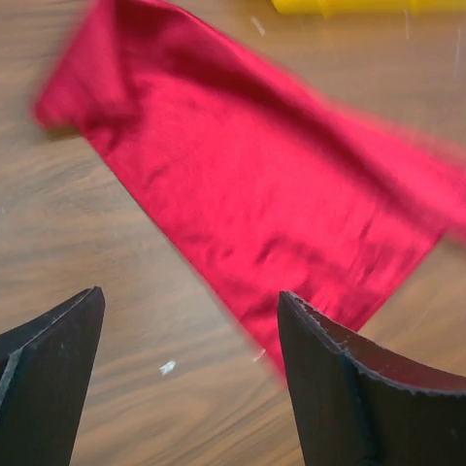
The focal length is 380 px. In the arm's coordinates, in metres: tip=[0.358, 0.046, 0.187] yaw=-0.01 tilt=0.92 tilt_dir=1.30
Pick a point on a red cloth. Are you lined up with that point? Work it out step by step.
Red cloth: pixel (278, 189)
Spot straight below the gripper: (130, 274)
Gap right in the image ≈ 0.137 m
Gap up in the image ≈ 0.076 m
Image right, in the arm's axes = (cos(yaw), sin(yaw)) = (cos(-0.01), sin(-0.01)) = (1.000, -0.010)
Image up, in the arm's axes = (-sin(yaw), cos(yaw)) = (0.010, 1.000)
Move = gap right × image right + gap up × image up = 0.137 × (1.000, -0.010) + 0.076 × (0.010, 1.000) = (0.138, 0.075) m
New position = tip + move = (0.358, 0.046) + (0.138, 0.075) = (0.496, 0.121) m
Length of the move = √(0.138² + 0.075²) = 0.157 m
Lined up (within 0.02 m)? 0.157 ≥ 0.02, so no
